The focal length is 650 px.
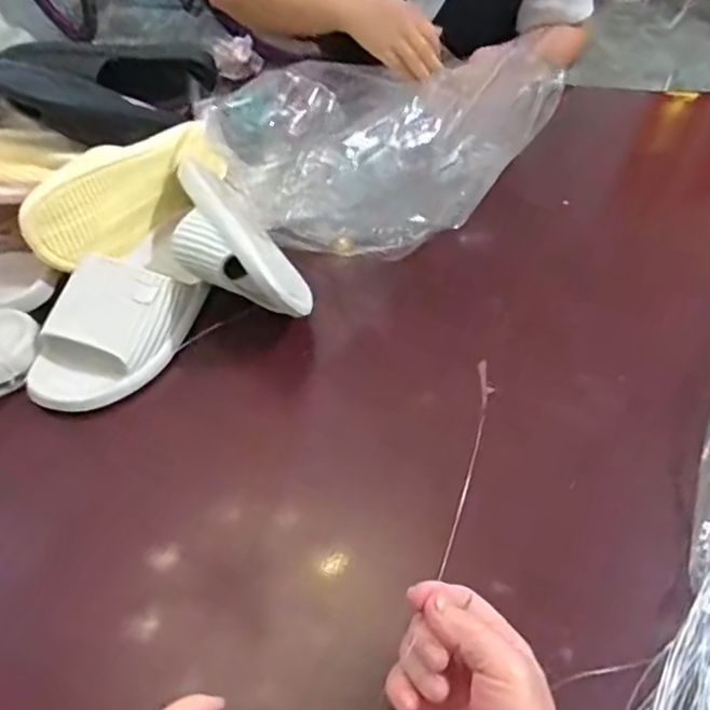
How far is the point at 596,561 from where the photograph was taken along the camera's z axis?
473mm

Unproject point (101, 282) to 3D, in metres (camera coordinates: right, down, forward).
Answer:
(-0.231, -0.067, 0.593)

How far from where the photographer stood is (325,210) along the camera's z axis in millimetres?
693

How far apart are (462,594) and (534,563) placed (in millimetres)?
118

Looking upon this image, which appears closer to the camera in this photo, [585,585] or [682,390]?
[585,585]

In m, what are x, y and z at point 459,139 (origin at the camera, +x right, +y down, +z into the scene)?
(0.117, -0.242, 0.729)

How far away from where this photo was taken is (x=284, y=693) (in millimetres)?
565

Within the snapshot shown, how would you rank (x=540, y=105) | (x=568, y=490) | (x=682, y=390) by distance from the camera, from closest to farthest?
1. (x=568, y=490)
2. (x=682, y=390)
3. (x=540, y=105)

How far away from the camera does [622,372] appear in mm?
593

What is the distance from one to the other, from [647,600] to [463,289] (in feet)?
1.09

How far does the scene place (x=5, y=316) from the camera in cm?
62.0

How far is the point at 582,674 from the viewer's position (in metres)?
0.42

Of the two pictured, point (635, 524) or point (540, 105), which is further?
point (540, 105)

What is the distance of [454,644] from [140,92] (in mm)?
771

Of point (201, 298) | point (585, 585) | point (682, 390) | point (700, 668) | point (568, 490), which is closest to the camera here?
point (700, 668)

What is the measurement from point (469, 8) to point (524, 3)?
79 millimetres

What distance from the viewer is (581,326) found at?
0.64 metres

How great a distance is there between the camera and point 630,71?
8.073 ft

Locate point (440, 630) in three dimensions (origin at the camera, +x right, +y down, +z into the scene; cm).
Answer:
(4.6, 14.9, 35.0)

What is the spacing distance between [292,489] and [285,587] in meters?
0.09

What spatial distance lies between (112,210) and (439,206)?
34.1 cm

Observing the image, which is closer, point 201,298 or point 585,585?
point 585,585

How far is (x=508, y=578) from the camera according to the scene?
1.533 ft
